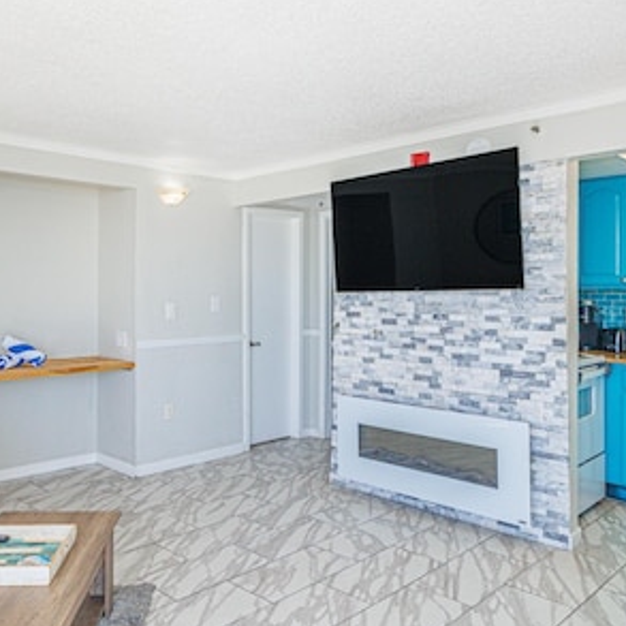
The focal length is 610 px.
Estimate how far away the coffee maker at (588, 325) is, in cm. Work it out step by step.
Edge pixels: (590, 301), (590, 350)
Real size ≈ 34.5 cm
Size in the image = 350 − 301 = 49 px
Distance from the camera = focal length × real size / size in the image = 610 × 34.5 / 49 = 429.5 cm
